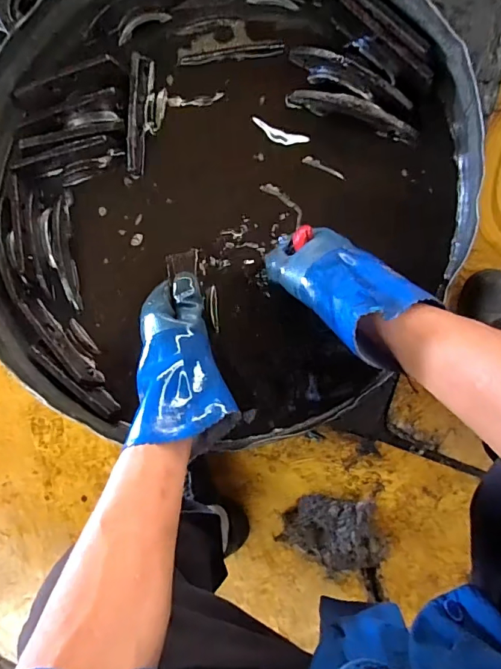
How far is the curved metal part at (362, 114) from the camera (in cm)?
50.0
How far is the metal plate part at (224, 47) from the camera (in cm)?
53.8
